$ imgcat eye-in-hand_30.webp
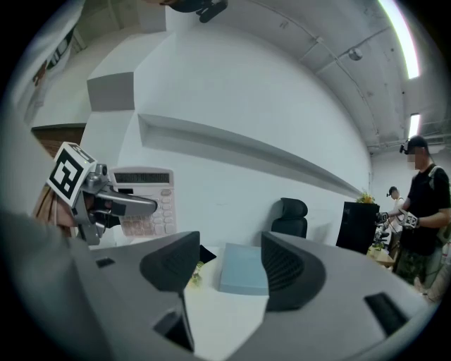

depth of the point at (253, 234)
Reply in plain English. Seen from the camera, the point at (253, 234) lies at a depth of 32.0 in.
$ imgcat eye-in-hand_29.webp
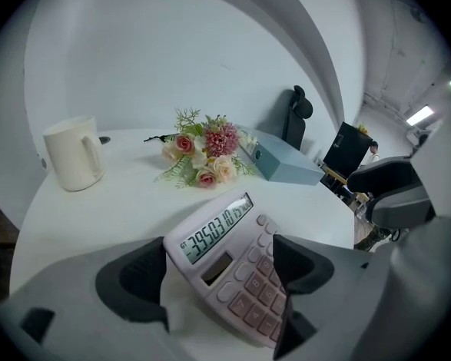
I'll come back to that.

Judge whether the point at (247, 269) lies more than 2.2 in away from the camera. Yes
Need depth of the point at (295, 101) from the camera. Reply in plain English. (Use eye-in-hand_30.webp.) The camera's distance to the point at (295, 101) comes out to 31.1 in.
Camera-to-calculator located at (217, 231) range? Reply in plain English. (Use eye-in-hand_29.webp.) The depth of the calculator located at (217, 231) is 3.9 in.
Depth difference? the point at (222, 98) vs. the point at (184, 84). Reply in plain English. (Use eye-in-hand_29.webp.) The distance from the camera to the point at (222, 98) exceeds that to the point at (184, 84) by 4.7 in.
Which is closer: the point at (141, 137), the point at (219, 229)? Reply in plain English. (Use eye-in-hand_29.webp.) Of the point at (141, 137) and the point at (219, 229), nearest the camera position is the point at (219, 229).
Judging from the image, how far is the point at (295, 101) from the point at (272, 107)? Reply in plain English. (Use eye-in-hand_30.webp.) The Euclidean distance from the point at (295, 101) to the point at (272, 107) measures 14.7 in.
